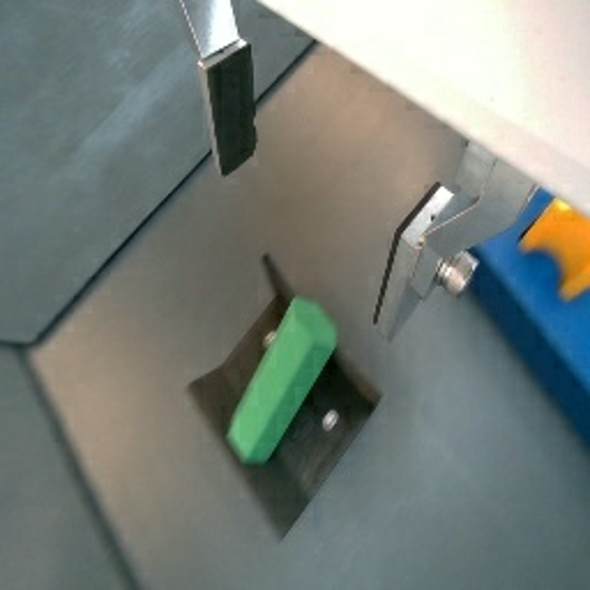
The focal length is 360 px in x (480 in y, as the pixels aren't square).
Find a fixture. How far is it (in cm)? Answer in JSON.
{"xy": [289, 411], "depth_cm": 27.1}
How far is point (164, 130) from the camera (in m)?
0.380
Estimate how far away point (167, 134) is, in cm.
38.1
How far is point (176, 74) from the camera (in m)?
0.374
